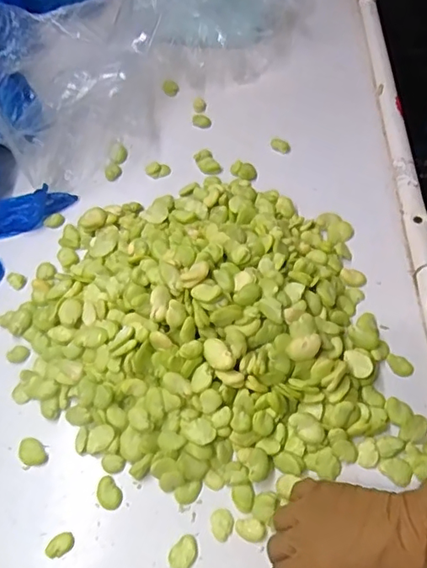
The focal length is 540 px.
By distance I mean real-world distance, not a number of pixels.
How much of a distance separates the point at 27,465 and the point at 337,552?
271mm

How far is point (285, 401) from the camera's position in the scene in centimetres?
46.3

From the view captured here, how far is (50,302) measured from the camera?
53.9cm

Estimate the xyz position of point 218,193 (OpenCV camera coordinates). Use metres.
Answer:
(0.006, -0.101, 0.604)

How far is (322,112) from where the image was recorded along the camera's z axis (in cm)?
72.0

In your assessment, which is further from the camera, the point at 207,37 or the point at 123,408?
the point at 207,37

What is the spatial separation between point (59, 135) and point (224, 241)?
254 mm

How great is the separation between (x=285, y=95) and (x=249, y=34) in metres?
0.096

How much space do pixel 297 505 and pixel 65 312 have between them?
276mm

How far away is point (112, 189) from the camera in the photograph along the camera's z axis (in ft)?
2.124

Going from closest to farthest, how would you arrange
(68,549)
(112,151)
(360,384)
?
(68,549)
(360,384)
(112,151)

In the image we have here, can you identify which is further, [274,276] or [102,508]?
[274,276]

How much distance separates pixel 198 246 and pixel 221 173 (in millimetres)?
163

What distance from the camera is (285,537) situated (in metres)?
0.389

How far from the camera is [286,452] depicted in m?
0.459

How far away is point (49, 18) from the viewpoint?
57.2cm

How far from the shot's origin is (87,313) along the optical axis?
1.721 feet

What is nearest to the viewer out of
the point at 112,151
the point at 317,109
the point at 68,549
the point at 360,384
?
the point at 68,549

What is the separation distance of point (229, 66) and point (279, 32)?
8.7 cm

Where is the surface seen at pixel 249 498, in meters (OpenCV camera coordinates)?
(0.030, 0.178, 0.445)

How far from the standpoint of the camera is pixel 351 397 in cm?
47.7

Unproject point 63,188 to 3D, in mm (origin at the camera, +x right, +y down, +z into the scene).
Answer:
(-174, -111, 629)

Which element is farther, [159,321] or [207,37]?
[207,37]
